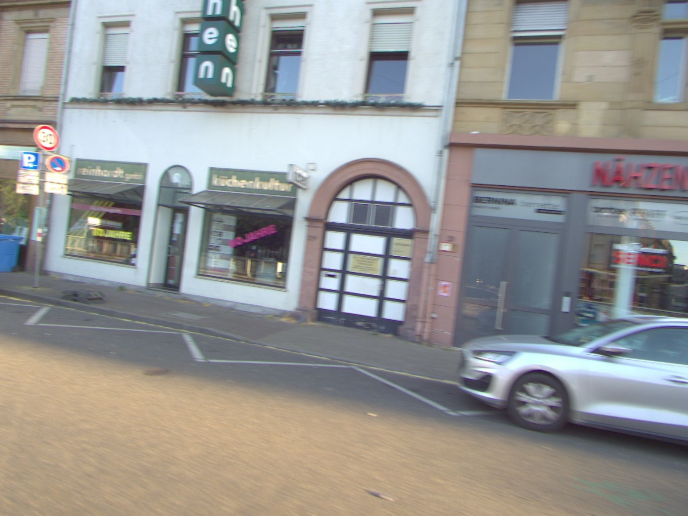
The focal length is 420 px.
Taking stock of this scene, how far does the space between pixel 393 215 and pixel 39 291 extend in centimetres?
875

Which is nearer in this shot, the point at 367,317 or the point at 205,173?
the point at 367,317

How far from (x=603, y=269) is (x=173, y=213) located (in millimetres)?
12317

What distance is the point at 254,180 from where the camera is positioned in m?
11.2

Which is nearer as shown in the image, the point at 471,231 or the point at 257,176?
the point at 471,231

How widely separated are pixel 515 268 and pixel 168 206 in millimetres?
9262

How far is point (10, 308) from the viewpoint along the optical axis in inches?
342

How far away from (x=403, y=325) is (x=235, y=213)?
5209mm

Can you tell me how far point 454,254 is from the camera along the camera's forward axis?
9457 mm

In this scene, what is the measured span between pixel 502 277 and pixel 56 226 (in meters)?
13.0

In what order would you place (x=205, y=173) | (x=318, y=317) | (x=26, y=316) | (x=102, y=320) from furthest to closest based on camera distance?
(x=205, y=173) → (x=318, y=317) → (x=102, y=320) → (x=26, y=316)

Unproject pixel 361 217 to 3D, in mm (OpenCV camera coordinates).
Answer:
(450, -955, 10411)

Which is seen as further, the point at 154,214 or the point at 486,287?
the point at 154,214

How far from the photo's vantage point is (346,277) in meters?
10.3

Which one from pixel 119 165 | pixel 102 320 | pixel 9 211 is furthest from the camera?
pixel 9 211

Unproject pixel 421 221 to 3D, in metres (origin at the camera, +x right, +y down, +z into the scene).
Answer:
(1.79, -0.80, 9.72)

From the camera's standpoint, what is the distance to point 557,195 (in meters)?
8.88

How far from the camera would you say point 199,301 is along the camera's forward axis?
38.0ft

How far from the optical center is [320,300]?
1069 centimetres

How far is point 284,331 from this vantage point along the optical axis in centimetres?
919

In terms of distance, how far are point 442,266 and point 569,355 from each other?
4.95 m

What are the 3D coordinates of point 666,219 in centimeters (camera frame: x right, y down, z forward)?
(650, -75, 829)

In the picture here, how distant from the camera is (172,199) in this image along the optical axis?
12.7 metres
